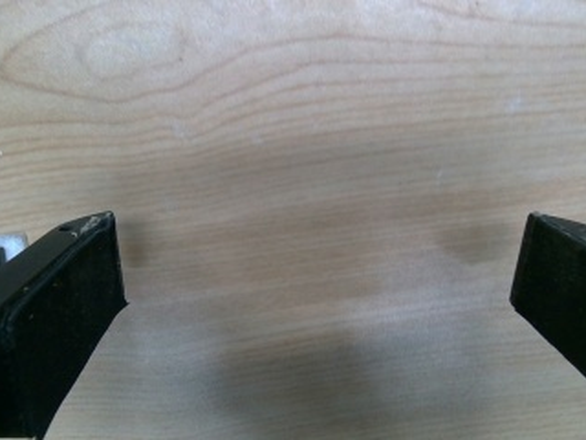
- Camera distance of the spot at x=385, y=358, in centimeters? Format: JSON
- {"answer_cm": 11.2}
- Camera distance of the spot at x=546, y=303, in centimeters? Format: JSON
- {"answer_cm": 8.0}
- Camera distance of the spot at x=336, y=98, in centimeters? Format: JSON
- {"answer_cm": 9.5}
- Camera distance of the spot at x=568, y=297, in centimeters? Format: JSON
- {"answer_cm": 7.5}
- Camera distance of the spot at x=260, y=123, in centimeters? Format: JSON
- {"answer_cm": 9.6}
